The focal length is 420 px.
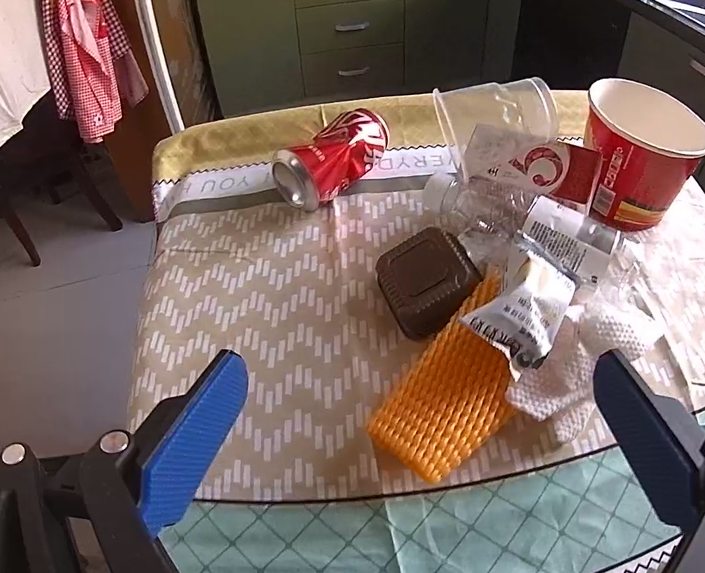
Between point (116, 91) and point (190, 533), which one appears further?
point (116, 91)

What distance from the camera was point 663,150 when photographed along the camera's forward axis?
244 mm

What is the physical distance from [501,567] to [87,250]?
5.478 feet

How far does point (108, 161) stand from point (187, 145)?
5.526 ft

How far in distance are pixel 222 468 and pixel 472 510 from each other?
158 mm

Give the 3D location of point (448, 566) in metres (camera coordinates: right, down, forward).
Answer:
(0.047, 0.164, 0.197)

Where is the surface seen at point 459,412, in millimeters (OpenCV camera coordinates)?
(56, 70, 216)

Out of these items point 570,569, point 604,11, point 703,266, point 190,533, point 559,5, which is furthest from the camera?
point 559,5

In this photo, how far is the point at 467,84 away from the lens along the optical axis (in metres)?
1.784

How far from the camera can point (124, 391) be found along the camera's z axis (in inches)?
41.22

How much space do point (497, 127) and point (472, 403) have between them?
18.1 centimetres

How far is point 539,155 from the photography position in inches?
11.45

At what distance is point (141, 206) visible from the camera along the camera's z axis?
1386 mm

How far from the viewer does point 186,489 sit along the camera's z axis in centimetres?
8.2

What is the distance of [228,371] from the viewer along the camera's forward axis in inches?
4.26

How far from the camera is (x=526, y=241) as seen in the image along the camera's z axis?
251 mm

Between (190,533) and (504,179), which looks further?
(504,179)

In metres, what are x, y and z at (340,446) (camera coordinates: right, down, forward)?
(-0.010, 0.101, 0.251)

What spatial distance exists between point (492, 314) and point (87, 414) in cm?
122.3

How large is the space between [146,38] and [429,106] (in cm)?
92.9

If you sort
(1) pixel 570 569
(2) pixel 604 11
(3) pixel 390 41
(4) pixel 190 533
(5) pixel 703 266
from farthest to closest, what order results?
(3) pixel 390 41
(2) pixel 604 11
(5) pixel 703 266
(4) pixel 190 533
(1) pixel 570 569

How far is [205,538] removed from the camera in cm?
21.8
